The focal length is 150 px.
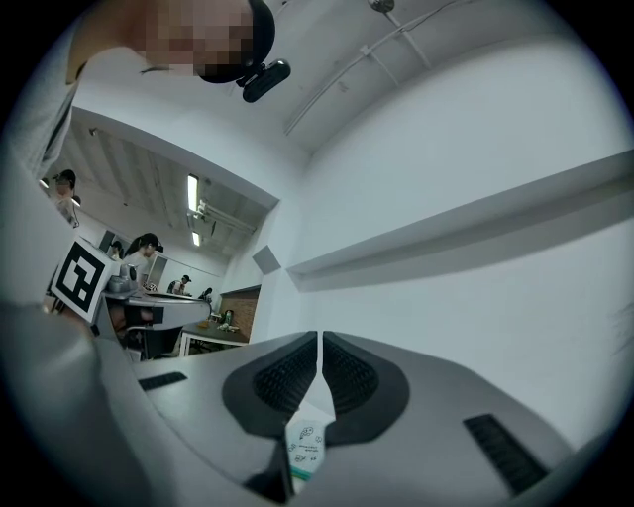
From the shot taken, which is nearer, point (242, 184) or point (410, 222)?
point (410, 222)

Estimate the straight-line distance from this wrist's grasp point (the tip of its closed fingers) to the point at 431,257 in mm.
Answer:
611

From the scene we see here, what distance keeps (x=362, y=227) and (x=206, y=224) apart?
170.05 inches

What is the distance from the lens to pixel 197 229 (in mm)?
3717

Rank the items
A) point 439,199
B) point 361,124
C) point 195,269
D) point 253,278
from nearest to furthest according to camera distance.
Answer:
point 439,199
point 361,124
point 253,278
point 195,269

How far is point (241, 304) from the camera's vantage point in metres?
2.601

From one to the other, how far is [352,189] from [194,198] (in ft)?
10.988

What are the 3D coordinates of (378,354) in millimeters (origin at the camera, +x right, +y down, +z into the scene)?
(33, 54, 71)

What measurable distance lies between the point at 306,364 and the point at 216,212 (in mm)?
3751

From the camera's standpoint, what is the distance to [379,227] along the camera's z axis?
1.894 ft

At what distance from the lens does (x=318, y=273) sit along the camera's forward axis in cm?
105.5

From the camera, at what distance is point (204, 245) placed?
528.8 centimetres

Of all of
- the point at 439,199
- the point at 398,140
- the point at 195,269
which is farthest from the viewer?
the point at 195,269

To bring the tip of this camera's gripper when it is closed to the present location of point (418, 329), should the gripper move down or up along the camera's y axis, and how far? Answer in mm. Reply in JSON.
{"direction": "down", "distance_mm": 214}

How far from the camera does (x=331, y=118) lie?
4.518ft

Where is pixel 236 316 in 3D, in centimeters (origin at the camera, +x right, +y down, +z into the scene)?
(-163.1, 119.0, 262.6)

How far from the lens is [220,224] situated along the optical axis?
12.656 feet

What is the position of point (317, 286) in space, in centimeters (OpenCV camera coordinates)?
(-0.9, 20.9, 101.2)

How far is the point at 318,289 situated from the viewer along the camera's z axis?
990 millimetres

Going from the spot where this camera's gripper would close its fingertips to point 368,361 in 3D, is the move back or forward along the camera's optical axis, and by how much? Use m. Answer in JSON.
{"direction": "back", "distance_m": 0.041}

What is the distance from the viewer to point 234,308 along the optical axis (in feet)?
9.812

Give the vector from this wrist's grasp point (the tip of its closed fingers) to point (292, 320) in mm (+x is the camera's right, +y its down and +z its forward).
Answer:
(-186, 422, 943)

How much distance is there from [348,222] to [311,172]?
46.08 inches

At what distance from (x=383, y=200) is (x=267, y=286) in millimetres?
1081

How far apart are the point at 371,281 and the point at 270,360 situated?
0.699 m

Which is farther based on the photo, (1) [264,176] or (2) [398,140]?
(1) [264,176]

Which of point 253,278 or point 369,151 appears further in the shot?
point 253,278
